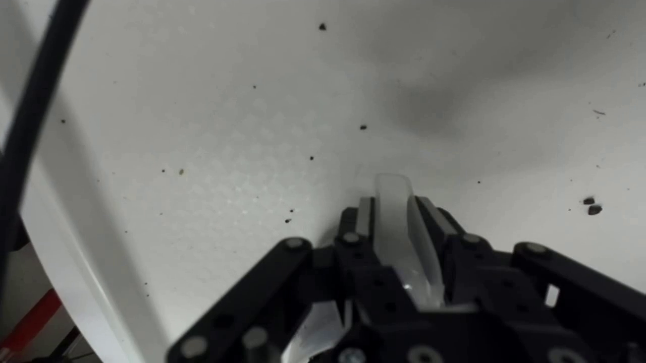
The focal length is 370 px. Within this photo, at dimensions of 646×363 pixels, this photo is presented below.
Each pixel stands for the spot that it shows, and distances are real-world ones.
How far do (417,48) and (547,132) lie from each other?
0.259 ft

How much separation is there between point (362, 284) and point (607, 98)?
0.526ft

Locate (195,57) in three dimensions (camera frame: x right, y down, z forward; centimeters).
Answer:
(-6.5, -6.4, 19.1)

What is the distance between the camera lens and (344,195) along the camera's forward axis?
0.716ft

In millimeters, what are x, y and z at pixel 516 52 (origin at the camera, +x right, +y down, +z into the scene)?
(90, -60, 171)

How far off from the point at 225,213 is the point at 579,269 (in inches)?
7.35

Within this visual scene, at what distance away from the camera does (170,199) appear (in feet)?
0.776

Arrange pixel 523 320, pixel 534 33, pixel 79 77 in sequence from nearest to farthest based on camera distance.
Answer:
pixel 523 320, pixel 534 33, pixel 79 77

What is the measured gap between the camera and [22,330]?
0.383 m

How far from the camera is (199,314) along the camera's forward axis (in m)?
0.286

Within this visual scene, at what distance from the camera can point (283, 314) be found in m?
0.111

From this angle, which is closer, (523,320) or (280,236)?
(523,320)

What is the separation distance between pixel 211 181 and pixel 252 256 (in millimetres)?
60

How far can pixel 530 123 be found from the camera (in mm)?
185

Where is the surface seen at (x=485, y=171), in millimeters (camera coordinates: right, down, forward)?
(88, -6, 200)

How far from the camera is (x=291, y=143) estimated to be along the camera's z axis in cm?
20.7

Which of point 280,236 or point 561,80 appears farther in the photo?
point 280,236

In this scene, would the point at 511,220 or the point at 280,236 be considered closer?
the point at 511,220

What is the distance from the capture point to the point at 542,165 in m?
0.194

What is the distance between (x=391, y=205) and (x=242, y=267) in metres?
0.134

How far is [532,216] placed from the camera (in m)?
0.208

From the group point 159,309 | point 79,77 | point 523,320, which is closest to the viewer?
point 523,320

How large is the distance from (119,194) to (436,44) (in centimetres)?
20.9
